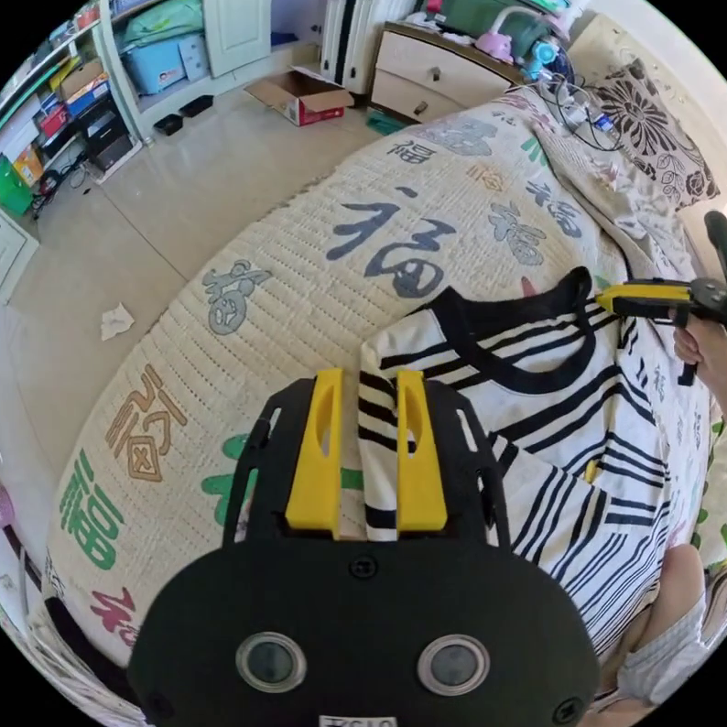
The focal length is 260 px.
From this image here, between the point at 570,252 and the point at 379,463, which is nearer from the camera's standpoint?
the point at 379,463

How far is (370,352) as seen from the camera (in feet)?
0.61

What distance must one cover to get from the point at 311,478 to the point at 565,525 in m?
0.27

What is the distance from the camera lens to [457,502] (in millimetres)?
63

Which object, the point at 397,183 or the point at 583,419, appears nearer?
the point at 583,419

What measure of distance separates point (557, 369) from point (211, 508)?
32.0 cm

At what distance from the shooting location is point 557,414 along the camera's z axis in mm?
198

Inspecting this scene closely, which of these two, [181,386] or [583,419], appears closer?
[181,386]

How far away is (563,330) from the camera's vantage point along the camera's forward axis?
21.8 centimetres

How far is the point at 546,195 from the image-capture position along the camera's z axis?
0.28 metres

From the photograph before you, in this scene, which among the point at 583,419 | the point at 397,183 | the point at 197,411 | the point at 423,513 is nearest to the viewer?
the point at 423,513

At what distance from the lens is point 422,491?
6.7cm

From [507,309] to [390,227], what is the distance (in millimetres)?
135

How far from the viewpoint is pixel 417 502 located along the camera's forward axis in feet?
0.21

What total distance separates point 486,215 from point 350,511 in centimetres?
32.4

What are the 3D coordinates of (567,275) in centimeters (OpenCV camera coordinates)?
(24.8, -10.9, 24.3)

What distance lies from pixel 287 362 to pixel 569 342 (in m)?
0.27

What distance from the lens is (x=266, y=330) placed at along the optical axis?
0.19 meters

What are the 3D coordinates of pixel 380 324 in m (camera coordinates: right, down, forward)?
(0.013, -0.030, 0.199)

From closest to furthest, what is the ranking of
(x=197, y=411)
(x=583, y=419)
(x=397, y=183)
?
1. (x=197, y=411)
2. (x=583, y=419)
3. (x=397, y=183)

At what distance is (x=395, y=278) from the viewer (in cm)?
21.0

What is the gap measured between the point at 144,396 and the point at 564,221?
1.805 ft

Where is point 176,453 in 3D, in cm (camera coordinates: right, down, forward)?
(-14.2, 6.8, 15.7)
